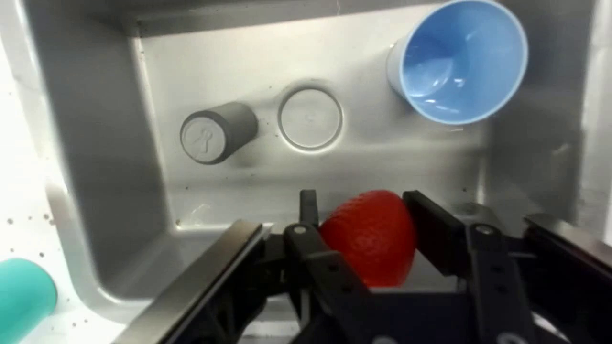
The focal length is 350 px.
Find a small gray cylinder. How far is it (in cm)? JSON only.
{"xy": [220, 133], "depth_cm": 17.5}
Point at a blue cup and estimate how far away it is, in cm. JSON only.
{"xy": [458, 67], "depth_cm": 19.5}
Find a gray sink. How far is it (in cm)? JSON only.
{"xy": [110, 143], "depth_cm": 19.9}
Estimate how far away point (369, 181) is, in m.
0.232
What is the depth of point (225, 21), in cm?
21.4
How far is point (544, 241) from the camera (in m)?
0.114
